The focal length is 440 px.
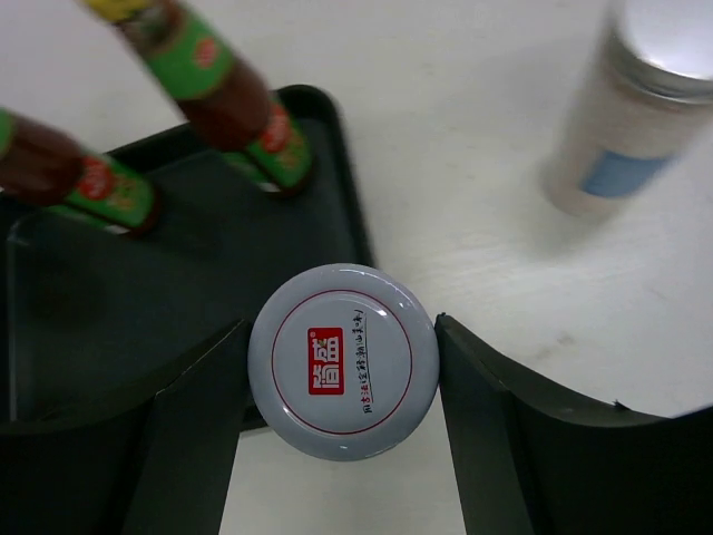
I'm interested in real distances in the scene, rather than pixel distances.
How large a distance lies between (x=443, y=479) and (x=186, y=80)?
0.27 meters

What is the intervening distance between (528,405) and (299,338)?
0.260 feet

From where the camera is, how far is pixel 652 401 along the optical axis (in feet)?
0.84

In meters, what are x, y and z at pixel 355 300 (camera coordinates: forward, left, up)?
(0.137, 0.001, -0.009)

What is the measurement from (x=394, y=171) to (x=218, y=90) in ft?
0.47

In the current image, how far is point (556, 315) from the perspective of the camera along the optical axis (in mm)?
279

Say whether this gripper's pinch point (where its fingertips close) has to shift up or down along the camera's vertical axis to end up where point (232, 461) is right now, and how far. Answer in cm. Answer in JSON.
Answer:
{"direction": "down", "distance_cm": 3.3}

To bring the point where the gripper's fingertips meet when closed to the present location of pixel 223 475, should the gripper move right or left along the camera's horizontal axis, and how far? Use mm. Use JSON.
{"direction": "left", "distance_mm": 30}

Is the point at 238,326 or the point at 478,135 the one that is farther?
the point at 478,135

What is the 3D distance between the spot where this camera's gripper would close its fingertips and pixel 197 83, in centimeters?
14.7

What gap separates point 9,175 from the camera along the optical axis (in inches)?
10.12

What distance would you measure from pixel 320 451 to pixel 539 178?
24.5 cm

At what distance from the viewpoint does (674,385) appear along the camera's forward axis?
0.26 meters

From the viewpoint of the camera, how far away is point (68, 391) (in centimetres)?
35.0

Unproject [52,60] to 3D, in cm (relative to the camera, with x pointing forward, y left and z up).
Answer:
(43.1, 30.4, 21.0)

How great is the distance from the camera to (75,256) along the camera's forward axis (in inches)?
14.81

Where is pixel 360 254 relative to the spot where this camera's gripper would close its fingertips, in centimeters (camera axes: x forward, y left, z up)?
(16.3, -0.6, 3.1)

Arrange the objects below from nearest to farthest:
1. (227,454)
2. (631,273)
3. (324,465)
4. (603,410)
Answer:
(603,410)
(227,454)
(631,273)
(324,465)

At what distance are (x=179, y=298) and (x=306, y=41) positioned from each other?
23.6 cm

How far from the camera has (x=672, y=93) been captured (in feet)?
0.51

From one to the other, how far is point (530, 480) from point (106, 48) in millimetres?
507

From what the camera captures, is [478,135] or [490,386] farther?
[478,135]

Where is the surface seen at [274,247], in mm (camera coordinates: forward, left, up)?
(334, 64, 18)

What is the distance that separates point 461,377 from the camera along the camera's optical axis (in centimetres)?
11.1

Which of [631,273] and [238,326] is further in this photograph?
[631,273]

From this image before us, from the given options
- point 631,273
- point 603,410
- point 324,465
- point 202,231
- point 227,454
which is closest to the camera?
point 603,410

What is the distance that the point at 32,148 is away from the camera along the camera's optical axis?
0.26 meters
